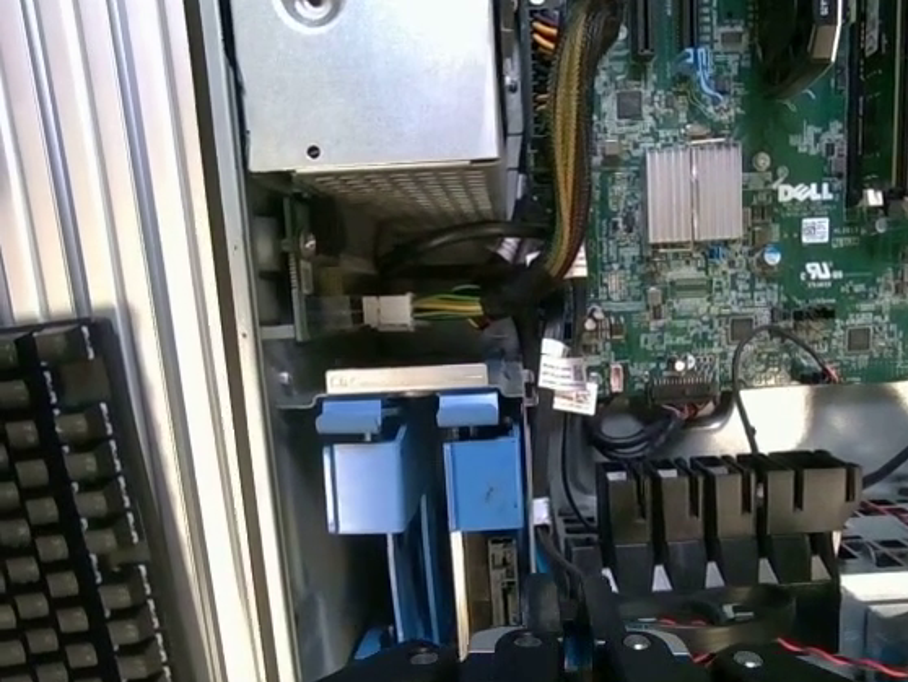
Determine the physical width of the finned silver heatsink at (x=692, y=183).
It's about 43 millimeters across.
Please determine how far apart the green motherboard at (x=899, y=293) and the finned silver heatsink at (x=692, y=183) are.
About 118 millimeters.
